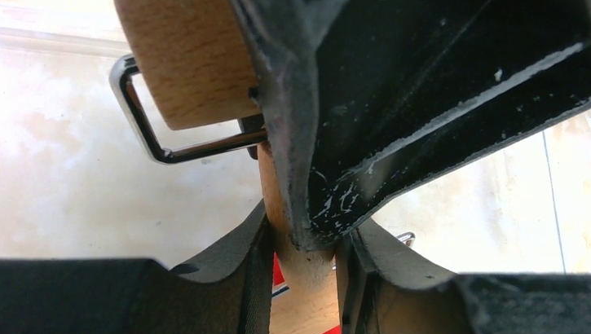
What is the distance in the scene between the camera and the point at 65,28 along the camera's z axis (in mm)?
228

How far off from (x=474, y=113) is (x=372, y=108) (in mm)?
26

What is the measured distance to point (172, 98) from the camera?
6.4 centimetres

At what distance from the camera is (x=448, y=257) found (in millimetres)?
226

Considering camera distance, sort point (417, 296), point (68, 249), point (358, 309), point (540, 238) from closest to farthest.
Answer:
point (417, 296) → point (358, 309) → point (68, 249) → point (540, 238)

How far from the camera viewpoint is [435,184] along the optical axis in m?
0.238

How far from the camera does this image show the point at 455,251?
22.7 centimetres

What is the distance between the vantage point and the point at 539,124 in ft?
0.220

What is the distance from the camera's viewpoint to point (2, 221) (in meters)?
0.194

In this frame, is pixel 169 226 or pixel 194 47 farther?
pixel 169 226

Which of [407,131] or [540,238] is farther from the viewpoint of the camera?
[540,238]

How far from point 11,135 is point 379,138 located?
0.746ft

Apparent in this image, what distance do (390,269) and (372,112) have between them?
3.7 centimetres

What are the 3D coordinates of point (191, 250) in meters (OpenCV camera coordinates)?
(-0.059, 0.047, 0.204)

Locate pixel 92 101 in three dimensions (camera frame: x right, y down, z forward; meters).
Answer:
(-0.124, -0.040, 0.218)

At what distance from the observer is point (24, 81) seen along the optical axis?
0.215 metres

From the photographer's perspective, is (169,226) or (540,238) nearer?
(169,226)

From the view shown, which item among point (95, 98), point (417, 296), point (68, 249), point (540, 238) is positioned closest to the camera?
point (417, 296)

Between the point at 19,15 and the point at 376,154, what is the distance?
0.871 ft

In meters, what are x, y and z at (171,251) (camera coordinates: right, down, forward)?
(-0.070, 0.047, 0.202)

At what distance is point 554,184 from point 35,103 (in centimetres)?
35.4

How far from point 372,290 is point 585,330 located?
4.2 cm

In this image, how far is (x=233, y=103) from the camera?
0.066 m
